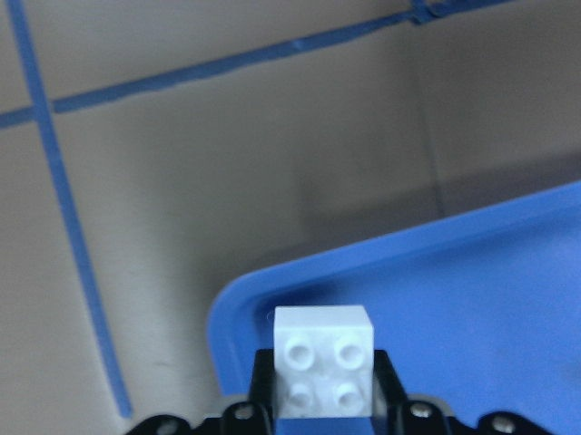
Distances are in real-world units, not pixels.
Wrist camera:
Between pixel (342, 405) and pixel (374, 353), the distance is 0.022 m.
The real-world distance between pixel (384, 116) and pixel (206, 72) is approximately 0.111 m.
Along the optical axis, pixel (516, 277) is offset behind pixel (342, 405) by 0.130 m.
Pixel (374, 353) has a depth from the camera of 0.151 m.
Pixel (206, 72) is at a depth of 0.254 m.
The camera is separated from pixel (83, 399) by 0.277 m.
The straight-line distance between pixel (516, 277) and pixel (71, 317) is 0.286 m.
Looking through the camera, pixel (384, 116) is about 0.257 m away.
